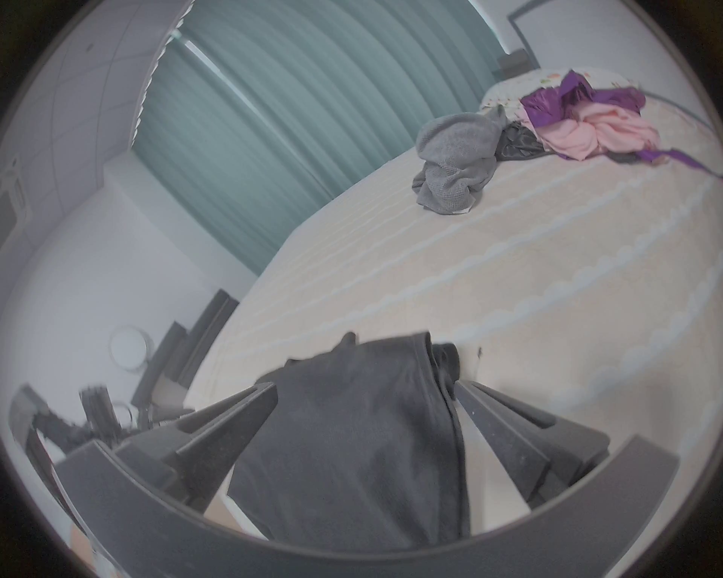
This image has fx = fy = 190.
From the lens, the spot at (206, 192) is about 1.640 m away.
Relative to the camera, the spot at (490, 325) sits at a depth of 0.142 m.
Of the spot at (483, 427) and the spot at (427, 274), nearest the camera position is the spot at (483, 427).
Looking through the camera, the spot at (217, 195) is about 1.671 m away.
